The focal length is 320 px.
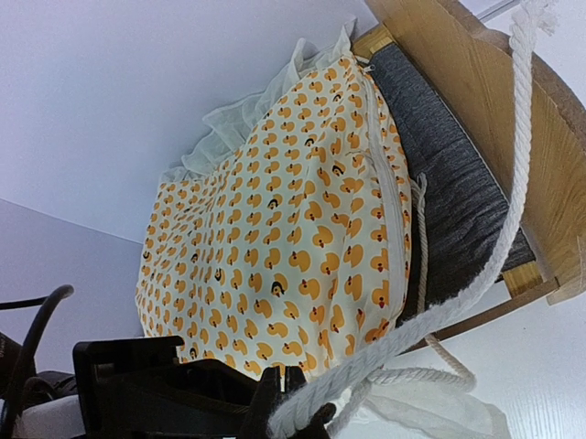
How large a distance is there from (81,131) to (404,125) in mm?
511

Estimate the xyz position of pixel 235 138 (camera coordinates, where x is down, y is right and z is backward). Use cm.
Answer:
(-12.3, -7.7, -46.2)

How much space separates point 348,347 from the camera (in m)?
0.207

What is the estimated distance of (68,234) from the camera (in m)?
0.664

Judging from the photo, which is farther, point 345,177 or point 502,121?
point 345,177

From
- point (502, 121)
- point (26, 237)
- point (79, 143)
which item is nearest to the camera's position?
point (502, 121)

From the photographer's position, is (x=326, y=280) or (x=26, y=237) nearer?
(x=326, y=280)

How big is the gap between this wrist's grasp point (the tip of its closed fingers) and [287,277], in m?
0.142

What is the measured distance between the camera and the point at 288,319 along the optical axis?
231mm

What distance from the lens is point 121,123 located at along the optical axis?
0.471m

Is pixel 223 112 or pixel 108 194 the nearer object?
pixel 223 112

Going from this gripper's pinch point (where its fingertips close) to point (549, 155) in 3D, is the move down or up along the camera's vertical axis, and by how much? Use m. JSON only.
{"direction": "up", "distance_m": 0.078}

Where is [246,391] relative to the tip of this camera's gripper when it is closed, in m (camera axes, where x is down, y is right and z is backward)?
(0.022, -0.016, -0.028)

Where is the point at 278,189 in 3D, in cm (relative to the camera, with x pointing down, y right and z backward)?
(-2.8, -0.7, -29.3)

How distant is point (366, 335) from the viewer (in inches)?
8.05

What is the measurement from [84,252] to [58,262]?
0.269ft

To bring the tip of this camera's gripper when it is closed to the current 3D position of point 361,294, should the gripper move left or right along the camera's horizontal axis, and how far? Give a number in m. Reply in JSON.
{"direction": "right", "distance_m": 0.053}

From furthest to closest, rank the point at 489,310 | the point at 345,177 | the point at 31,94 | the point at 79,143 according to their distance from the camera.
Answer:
the point at 79,143 > the point at 31,94 > the point at 345,177 > the point at 489,310

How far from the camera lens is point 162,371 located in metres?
0.119

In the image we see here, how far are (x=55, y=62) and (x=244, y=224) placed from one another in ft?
1.258

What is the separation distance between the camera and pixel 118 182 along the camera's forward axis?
1.961ft

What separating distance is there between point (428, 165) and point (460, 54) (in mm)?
157

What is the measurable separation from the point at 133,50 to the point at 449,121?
41.2 centimetres

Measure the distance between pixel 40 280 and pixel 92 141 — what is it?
356mm

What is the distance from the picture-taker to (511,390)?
8.93 inches

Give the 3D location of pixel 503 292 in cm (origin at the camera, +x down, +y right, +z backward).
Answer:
(6.0, 18.0, -21.5)

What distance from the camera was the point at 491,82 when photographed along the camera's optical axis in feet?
0.393
